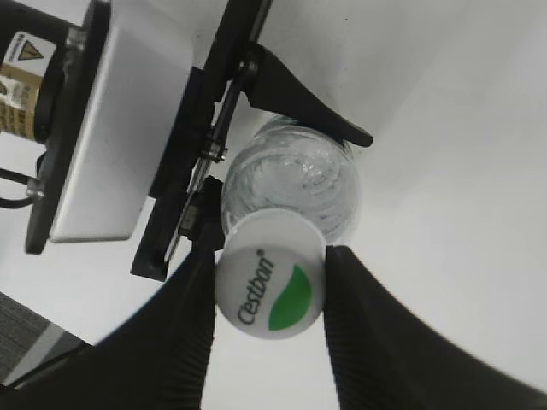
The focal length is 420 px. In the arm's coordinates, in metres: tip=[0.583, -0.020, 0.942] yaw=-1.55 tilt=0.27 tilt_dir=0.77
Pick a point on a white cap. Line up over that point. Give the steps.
White cap: at (271, 286)
Spot straight below the gripper: (271, 277)
Error right in the image ≈ 0.001 m
Error up in the image ≈ 0.000 m
Image right, in the arm's axes = (cos(yaw), sin(yaw)) = (cos(-1.55), sin(-1.55)) = (0.021, -1.000)
Image up, in the arm's axes = (-sin(yaw), cos(yaw)) = (1.000, 0.021)
Move = error right · image right + error up · image up = 0.001 · (0.021, -1.000) + 0.000 · (1.000, 0.021) = (0.000, -0.001) m
Target = tip + move = (0.583, -0.020) + (0.000, -0.001) = (0.583, -0.021) m
Length of the move = √(0.000² + (-0.001)²) = 0.001 m
Lined up before the move (within 0.02 m)? 0.001 < 0.02, so yes
